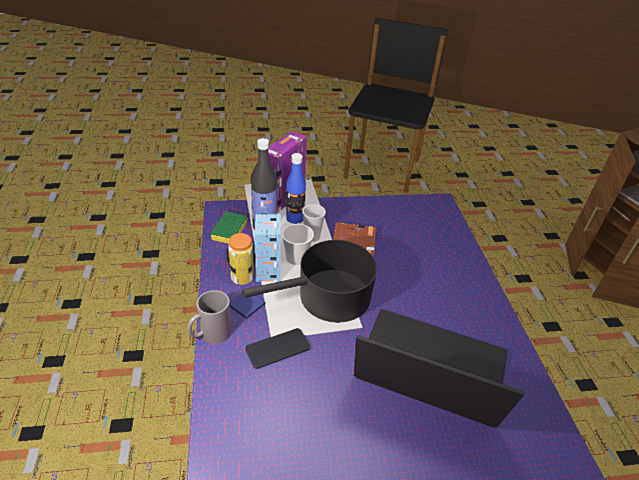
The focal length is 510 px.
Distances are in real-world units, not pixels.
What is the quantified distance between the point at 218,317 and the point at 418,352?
49.6 centimetres

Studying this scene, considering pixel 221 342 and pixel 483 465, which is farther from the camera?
pixel 221 342

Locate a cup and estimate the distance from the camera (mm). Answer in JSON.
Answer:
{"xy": [314, 219], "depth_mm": 1494}

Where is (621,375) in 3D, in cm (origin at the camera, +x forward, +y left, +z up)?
(218.7, -129.1, -57.8)

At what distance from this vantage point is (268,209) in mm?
1523

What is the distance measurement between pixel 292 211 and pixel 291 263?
0.19 meters

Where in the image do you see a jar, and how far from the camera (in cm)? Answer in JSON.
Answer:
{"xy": [241, 258], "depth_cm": 134.4}

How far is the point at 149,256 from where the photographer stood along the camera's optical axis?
8.435ft

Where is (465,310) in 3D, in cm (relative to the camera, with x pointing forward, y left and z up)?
(139.1, -39.8, -19.1)

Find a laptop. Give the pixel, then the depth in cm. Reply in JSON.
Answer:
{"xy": [433, 375], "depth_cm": 104.0}

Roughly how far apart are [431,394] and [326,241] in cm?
48.9

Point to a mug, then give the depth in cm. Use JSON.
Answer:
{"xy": [213, 323], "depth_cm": 121.1}

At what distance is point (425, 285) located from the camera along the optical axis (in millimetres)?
1454

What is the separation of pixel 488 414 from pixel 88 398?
60.84 inches

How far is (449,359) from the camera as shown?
1.25 metres

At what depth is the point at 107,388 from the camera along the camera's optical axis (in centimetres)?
200.3

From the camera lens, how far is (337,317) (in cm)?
131.6

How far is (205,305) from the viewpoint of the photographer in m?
1.26

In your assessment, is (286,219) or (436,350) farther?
(286,219)

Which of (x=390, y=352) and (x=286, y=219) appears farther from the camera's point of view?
(x=286, y=219)

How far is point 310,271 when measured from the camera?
4.691 ft
